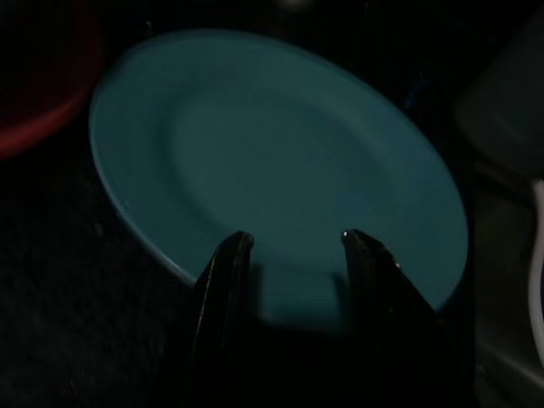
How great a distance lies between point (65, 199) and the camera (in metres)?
0.146

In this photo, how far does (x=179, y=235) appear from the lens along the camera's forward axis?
141 mm

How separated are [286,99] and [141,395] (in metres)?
0.187

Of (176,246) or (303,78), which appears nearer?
(176,246)

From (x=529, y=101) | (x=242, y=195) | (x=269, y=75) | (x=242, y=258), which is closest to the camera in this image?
(x=242, y=258)

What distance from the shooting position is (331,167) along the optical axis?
0.205 m

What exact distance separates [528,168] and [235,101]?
0.269 meters

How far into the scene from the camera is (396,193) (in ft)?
0.692

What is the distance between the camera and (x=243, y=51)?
0.750ft

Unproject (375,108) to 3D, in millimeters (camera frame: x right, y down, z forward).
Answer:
(73, -69, 248)

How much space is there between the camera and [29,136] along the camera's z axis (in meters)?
0.135

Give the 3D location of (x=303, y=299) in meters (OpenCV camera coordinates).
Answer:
(0.011, 0.037, 0.134)

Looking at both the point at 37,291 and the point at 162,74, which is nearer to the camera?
the point at 37,291

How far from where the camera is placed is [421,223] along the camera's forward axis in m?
0.195

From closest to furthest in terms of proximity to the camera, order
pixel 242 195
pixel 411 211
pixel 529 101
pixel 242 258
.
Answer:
1. pixel 242 258
2. pixel 242 195
3. pixel 411 211
4. pixel 529 101

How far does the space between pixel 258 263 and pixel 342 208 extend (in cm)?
6.9

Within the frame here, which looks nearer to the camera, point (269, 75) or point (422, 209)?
point (422, 209)

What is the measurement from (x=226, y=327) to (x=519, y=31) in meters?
0.348

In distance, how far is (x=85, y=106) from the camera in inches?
6.64

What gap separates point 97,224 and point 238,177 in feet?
0.219

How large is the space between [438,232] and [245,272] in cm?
14.0

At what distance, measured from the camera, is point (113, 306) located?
0.130 m

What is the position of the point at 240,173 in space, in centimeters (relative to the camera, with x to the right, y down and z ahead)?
(-1.7, -1.5, 17.5)
